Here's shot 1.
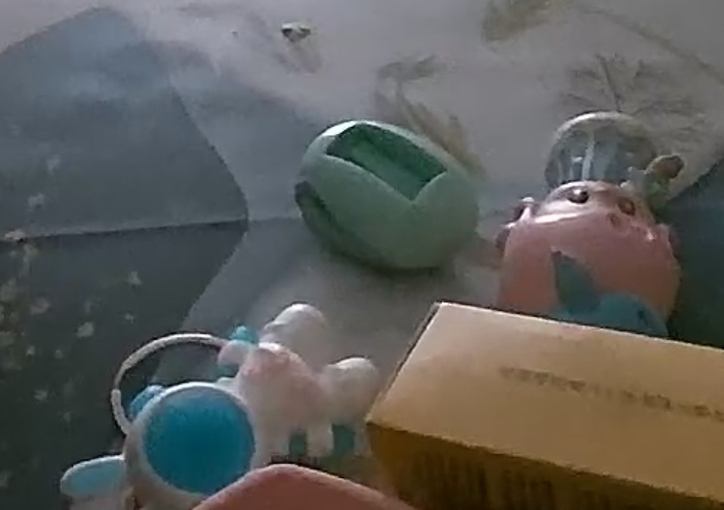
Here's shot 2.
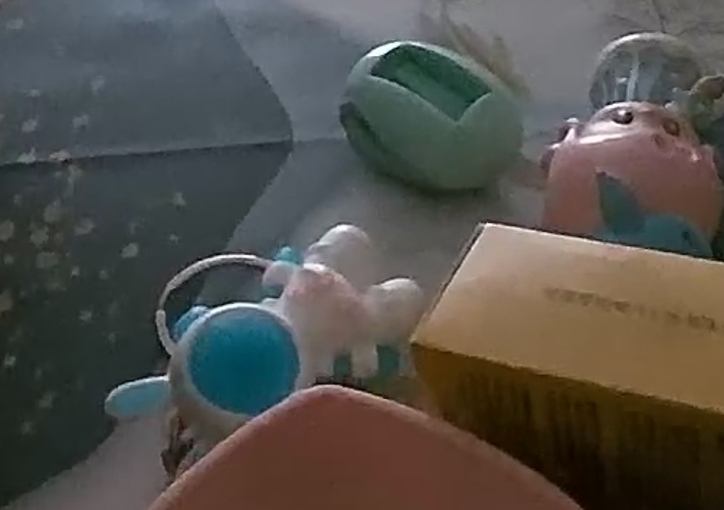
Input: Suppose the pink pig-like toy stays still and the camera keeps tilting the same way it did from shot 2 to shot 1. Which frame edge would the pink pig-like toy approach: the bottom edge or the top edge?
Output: the bottom edge
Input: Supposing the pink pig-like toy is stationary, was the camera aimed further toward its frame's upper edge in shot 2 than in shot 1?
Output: no
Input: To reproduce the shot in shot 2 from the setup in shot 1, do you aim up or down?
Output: down
